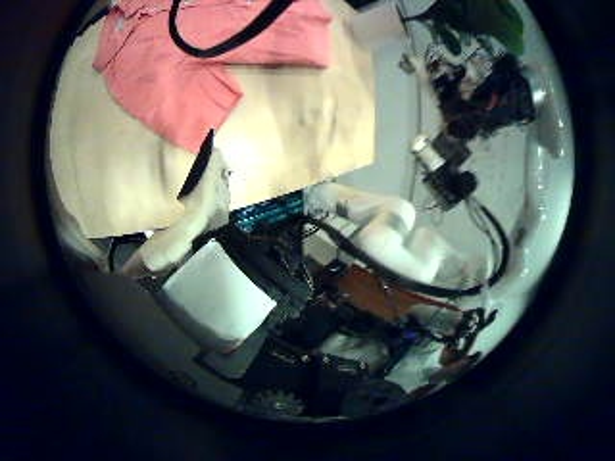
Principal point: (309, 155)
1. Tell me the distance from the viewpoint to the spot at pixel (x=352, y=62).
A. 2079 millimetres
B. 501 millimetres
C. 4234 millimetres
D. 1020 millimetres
B. 501 millimetres
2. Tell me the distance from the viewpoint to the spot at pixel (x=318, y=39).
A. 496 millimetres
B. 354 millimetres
B. 354 millimetres
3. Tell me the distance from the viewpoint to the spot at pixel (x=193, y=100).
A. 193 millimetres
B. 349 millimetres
A. 193 millimetres
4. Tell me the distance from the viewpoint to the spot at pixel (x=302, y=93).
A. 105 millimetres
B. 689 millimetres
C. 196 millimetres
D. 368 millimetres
D. 368 millimetres
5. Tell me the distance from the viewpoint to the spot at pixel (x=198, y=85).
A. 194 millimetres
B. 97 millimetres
A. 194 millimetres
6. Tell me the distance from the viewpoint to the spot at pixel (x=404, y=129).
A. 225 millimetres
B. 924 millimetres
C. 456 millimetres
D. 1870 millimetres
B. 924 millimetres
